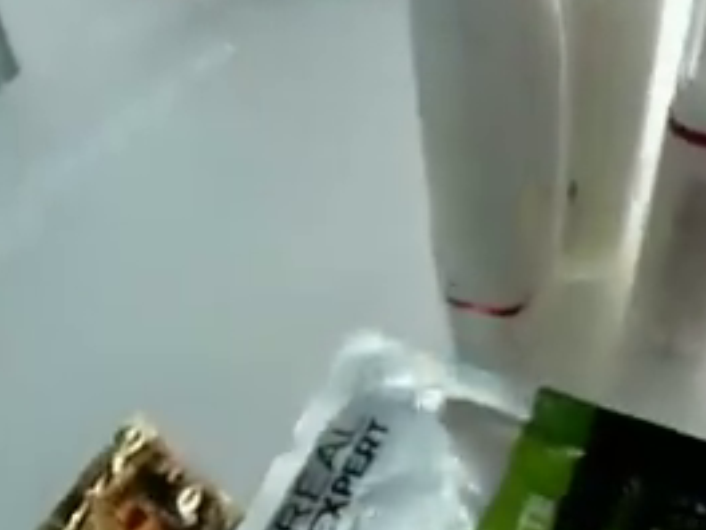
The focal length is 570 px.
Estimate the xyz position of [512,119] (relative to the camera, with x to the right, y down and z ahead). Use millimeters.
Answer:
(28, -28, 101)

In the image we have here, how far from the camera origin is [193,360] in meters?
0.199

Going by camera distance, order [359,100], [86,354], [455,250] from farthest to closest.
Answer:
[359,100] → [86,354] → [455,250]

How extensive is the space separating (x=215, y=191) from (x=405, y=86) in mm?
121

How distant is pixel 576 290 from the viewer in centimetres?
18.0

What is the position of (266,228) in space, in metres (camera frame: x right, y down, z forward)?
(-0.038, -0.017, 0.244)

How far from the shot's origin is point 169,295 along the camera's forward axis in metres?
0.229

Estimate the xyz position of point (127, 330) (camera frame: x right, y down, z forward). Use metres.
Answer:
(-0.094, 0.020, 0.221)

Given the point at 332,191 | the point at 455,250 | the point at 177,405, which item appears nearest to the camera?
the point at 455,250

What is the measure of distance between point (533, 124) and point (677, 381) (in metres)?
0.097

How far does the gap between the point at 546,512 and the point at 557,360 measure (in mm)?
53

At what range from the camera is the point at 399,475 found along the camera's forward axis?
0.143 metres

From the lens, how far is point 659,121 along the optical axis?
0.257 metres

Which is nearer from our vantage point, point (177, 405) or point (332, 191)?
point (177, 405)

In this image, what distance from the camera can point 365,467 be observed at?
14.7cm

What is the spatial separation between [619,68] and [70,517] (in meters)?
0.209

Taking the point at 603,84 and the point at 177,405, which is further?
the point at 177,405

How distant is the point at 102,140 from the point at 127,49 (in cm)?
27.1

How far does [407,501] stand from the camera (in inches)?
5.37

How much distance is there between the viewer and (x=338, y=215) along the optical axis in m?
0.238

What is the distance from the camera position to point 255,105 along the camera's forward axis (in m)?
0.348

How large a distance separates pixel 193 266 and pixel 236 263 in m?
0.022

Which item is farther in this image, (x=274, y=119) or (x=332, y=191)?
(x=274, y=119)
